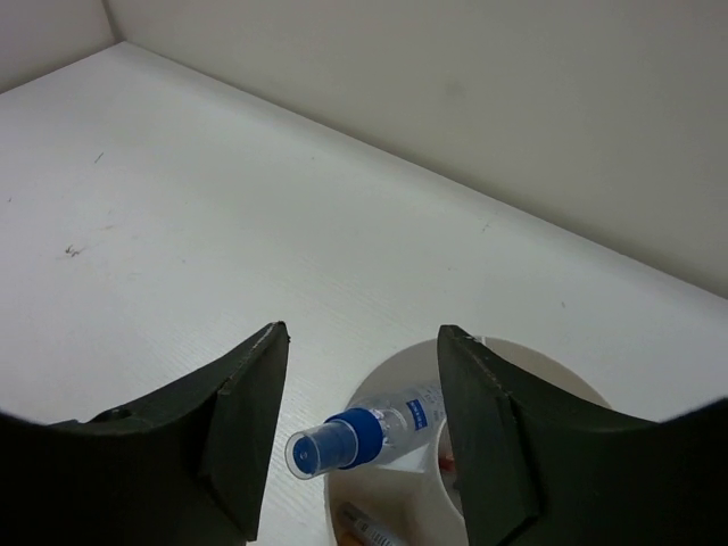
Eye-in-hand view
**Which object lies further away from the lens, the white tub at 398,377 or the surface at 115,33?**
the surface at 115,33

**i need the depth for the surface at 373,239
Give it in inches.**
16 inches

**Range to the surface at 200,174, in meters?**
0.46 meters

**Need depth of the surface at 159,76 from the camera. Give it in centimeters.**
58 centimeters

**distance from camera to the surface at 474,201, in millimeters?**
452 millimeters

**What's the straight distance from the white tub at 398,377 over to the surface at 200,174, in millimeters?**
330 millimeters

